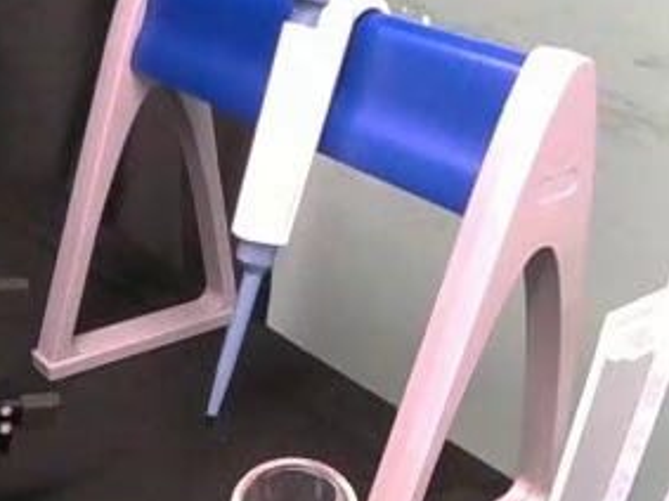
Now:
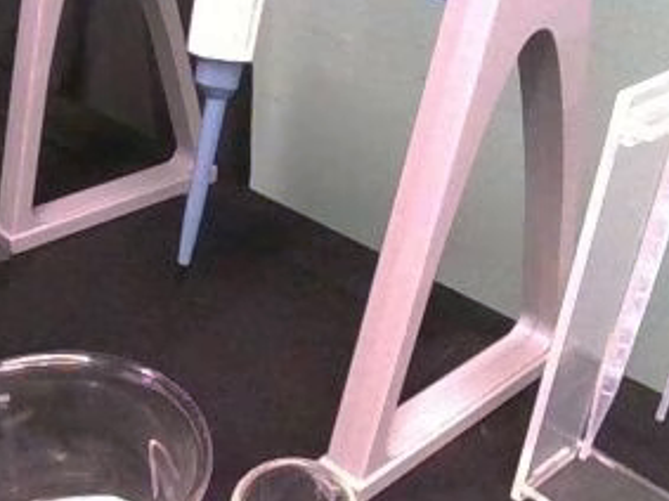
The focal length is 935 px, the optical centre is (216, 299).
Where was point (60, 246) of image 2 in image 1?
[95, 375]
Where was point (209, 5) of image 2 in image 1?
[253, 195]
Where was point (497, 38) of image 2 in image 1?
[506, 254]
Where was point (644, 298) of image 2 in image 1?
[625, 489]
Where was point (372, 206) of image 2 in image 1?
[384, 341]
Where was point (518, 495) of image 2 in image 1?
out of view
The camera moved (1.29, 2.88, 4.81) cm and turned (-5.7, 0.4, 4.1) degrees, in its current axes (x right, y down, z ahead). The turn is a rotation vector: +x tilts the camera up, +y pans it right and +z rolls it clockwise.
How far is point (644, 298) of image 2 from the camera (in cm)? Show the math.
In image 1: (625, 489)
Lens distortion: small
Corrected for the turn = (625, 489) rotated by (5.7, -0.4, -4.1) degrees = (621, 365)
Disparity in y = 365 - 298 = 67 px
Pixels from centre = 365 - 299 = 66 px
Depth = (focal length * move down - pixels from centre * move ahead) / disparity = (935 * 2.88 - 66 * 4.81) / 67 = (2692.8 - 317.46) / 67 = 2375.34 / 67 = 35.5 cm
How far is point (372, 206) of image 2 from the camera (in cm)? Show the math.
In image 1: (384, 341)
Lens distortion: small
Corrected for the turn = (384, 341) rotated by (5.7, -0.4, -4.1) degrees = (377, 236)
Disparity in y = 236 - 206 = 30 px
Pixels from centre = 236 - 299 = -63 px
Depth = (focal length * move down - pixels from centre * move ahead) / disparity = (935 * 2.88 - (-63) * 4.81) / 30 = (2692.8 - (-303.03)) / 30 = 2995.83 / 30 = 99.9 cm
